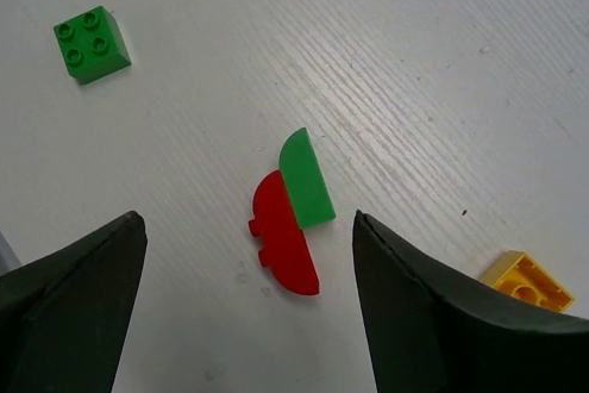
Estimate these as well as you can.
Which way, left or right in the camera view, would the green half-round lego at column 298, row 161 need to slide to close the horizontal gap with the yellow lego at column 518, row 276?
right

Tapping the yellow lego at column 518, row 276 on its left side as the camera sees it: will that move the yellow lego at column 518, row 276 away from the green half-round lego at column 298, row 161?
yes

